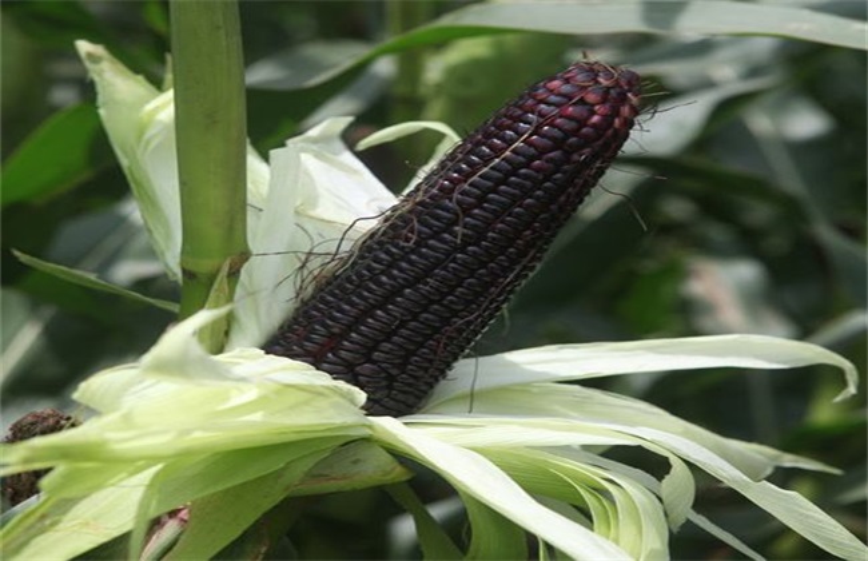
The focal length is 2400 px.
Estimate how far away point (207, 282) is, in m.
0.835
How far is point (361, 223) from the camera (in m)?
0.876
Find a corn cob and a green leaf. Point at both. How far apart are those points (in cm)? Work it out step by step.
Corn cob: at (461, 239), depth ≈ 83.2 cm
Green leaf: at (636, 359), depth ≈ 87.7 cm
Difference in the image plane ≈ 7.8 cm
Depth difference = 87.7 − 83.2 = 4.5 cm
Straight-line distance = √(difference in the image plane² + depth difference²) = √(7.8² + 4.5²) = 9.0 cm
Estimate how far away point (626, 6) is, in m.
1.017
